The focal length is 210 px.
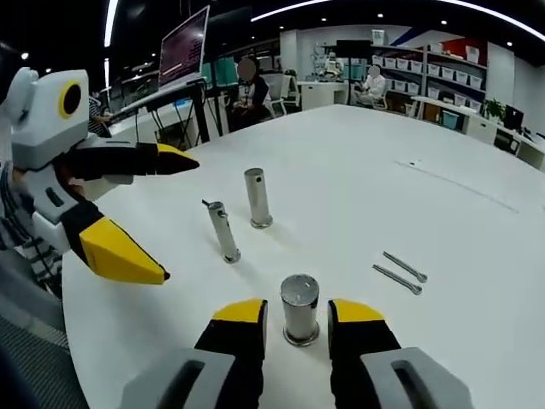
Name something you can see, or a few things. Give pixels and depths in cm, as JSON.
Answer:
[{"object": "back pin", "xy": [258, 198], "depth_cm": 21.8}]

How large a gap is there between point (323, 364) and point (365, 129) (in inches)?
23.57

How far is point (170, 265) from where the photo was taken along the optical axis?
0.650 feet

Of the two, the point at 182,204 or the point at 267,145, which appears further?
the point at 267,145

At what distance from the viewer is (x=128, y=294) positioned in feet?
0.543

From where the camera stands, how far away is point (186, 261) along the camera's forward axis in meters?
0.202

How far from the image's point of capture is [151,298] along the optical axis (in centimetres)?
16.4

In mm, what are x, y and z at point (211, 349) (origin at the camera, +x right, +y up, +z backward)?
(-24, -55, -65)

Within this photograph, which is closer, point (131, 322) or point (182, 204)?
point (131, 322)

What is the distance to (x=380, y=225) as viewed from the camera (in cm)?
21.9

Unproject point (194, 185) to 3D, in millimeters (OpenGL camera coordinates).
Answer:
(-132, 32, -341)

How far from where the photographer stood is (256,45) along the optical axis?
4.678 m

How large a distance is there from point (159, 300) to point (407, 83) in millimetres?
5444

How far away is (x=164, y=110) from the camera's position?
167.2cm

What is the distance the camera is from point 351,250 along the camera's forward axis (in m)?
0.195

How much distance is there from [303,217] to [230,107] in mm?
2259

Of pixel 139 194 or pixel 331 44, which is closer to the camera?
pixel 139 194

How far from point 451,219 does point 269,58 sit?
6.470m
